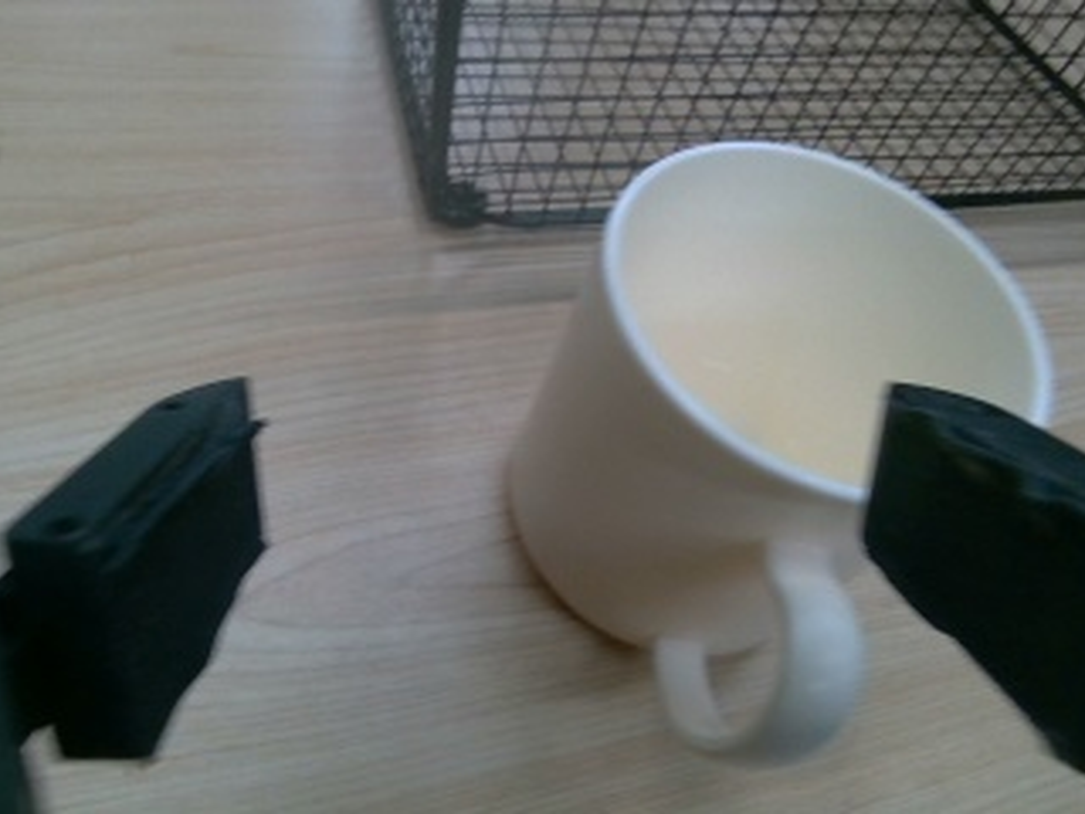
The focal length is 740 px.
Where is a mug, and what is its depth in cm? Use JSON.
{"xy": [767, 388], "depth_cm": 18.6}
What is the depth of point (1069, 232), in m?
0.301
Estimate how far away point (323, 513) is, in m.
0.193
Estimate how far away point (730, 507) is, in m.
0.131
